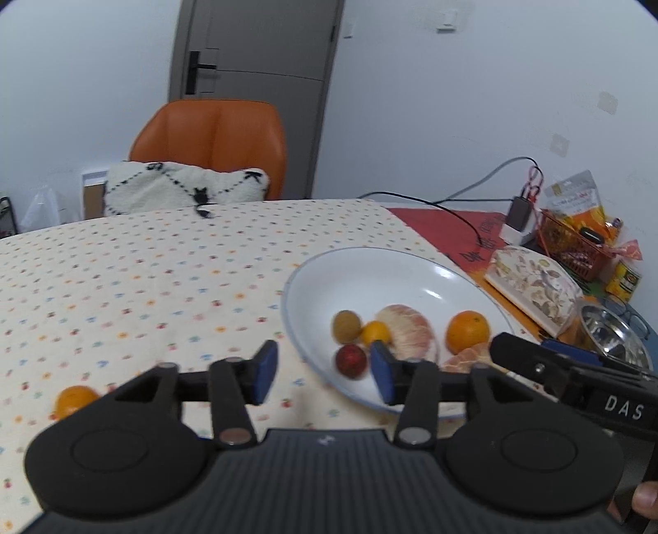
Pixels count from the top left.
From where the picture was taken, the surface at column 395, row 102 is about 1101 mm away.
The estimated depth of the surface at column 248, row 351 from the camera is 227 mm.
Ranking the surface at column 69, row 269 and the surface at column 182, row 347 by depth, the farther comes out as the surface at column 69, row 269.
